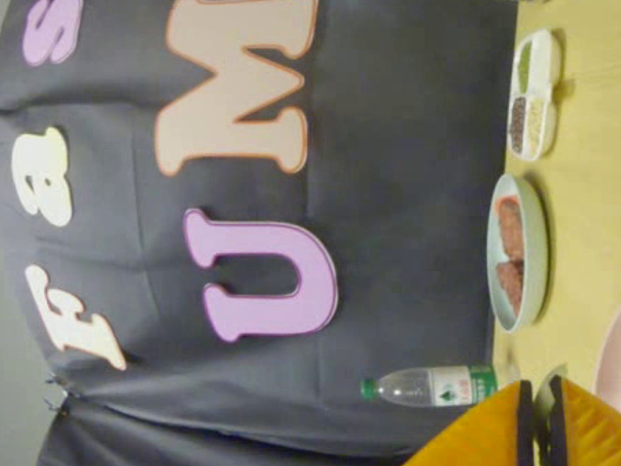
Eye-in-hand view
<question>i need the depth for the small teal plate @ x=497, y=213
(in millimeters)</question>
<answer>It's roughly 583 millimeters from the lens.</answer>
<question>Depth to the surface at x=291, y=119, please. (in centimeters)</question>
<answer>Looks like 82.8 centimeters.</answer>
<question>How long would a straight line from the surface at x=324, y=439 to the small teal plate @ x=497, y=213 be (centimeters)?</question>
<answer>Close to 75.8 centimeters.</answer>
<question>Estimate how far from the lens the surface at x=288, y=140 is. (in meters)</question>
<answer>Approximately 0.841 meters.</answer>
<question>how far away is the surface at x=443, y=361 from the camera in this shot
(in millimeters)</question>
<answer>Depth: 911 millimeters.</answer>
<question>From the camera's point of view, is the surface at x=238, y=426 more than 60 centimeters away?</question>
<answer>Yes.</answer>
